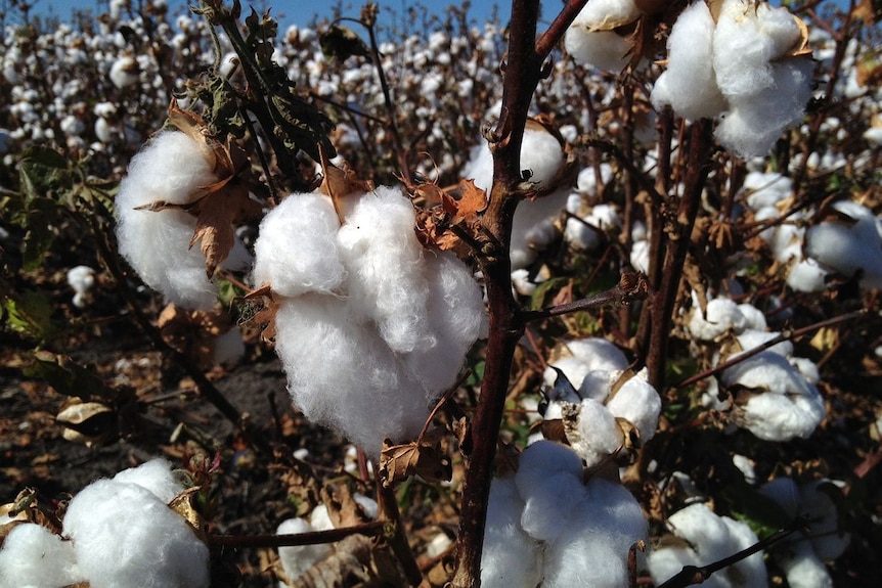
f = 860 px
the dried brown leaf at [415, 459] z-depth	36 cm.
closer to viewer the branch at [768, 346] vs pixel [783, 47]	Pixel [783, 47].
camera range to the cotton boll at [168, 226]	39 cm.
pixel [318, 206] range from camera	35 cm.
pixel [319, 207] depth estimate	35 cm.
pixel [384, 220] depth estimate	34 cm.
